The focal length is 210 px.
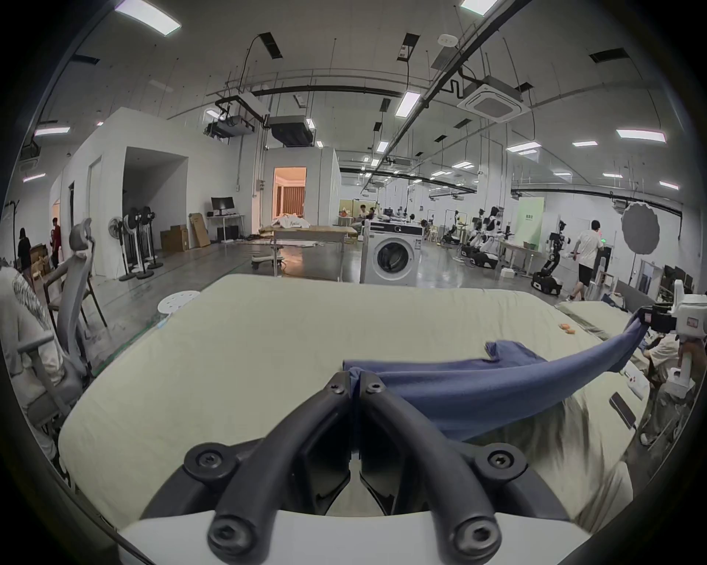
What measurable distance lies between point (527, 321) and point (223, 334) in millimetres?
1214

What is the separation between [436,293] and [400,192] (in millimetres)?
7735

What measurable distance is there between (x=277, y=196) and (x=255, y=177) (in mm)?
1282

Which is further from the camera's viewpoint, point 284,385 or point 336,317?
point 336,317

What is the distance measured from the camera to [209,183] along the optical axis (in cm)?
441.0

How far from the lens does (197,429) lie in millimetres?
245

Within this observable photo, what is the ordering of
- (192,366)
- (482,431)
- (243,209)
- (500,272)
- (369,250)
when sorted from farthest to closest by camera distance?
(243,209) → (500,272) → (369,250) → (192,366) → (482,431)

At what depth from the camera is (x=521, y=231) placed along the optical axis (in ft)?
14.224

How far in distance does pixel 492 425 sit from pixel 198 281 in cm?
312.7

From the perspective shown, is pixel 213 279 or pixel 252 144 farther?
pixel 252 144

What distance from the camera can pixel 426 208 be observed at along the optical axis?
25.096ft

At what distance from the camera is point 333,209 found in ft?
23.193

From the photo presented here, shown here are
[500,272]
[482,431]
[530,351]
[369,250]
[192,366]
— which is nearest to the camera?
[482,431]

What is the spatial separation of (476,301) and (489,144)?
7619 mm

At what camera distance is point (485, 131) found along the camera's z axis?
5000 mm

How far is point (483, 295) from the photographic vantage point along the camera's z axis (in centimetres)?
102.4

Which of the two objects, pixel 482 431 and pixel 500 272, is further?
pixel 500 272

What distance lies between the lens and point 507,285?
131.63 inches

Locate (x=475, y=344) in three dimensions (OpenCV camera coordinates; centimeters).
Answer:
(40.2, 20.5, 59.4)

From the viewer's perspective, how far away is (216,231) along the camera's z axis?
16.324 ft

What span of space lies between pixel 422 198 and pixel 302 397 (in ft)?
28.088

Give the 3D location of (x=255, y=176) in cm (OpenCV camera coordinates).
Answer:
(-306.9, -332.8, 552.0)

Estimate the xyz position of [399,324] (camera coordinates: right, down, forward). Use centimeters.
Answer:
(15.7, 14.6, 70.3)
